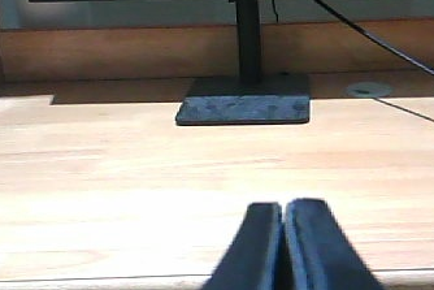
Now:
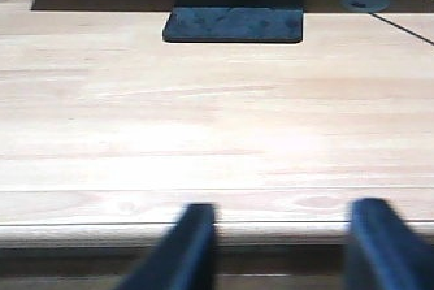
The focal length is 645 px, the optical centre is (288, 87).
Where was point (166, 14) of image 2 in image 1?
[179, 104]
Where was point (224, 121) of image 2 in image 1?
[234, 189]
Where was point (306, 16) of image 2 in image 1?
[312, 102]
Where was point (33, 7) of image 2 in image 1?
[53, 101]
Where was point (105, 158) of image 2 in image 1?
[118, 222]
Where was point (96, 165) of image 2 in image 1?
[109, 229]
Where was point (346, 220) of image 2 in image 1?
hidden
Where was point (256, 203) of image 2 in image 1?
hidden
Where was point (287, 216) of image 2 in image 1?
hidden
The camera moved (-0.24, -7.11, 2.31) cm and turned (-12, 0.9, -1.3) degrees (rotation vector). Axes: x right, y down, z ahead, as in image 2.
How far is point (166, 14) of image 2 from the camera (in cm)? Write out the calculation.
In image 1: (179, 104)
Lens distortion: small
With the camera's turn undone = (179, 104) rotated by (12, -0.9, 1.3) degrees = (168, -35)
Parallax in y = -35 - 14 = -49 px
Pixels from centre = -35 - 87 = -122 px
Depth = (focal length * move down - pixels from centre * move ahead) / parallax = (645 * (-7.11) - (-122) * 2.31) / (-49) = (-4585.95 - (-281.82)) / (-49) = -4304.13 / (-49) = 87.8 cm
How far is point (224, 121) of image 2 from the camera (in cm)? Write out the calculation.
In image 1: (234, 189)
Lens distortion: small
With the camera's turn undone = (234, 189) rotated by (12, -0.9, 1.3) degrees = (224, 52)
Parallax in y = 52 - 121 = -69 px
Pixels from centre = 52 - 87 = -35 px
Depth = (focal length * move down - pixels from centre * move ahead) / parallax = (645 * (-7.11) - (-35) * 2.31) / (-69) = (-4585.95 - (-80.85)) / (-69) = -4505.1 / (-69) = 65.3 cm
